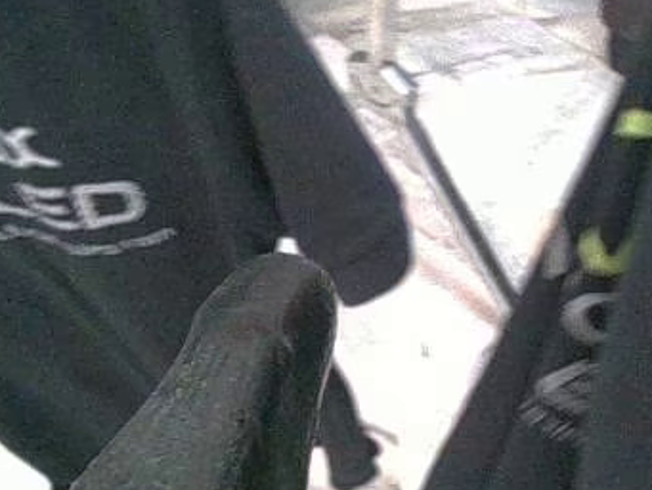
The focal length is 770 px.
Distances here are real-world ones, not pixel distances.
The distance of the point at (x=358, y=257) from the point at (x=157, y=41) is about 0.140 metres.
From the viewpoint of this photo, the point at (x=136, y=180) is 0.387 metres away.
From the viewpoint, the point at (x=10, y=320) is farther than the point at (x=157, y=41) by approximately 0.235 metres.
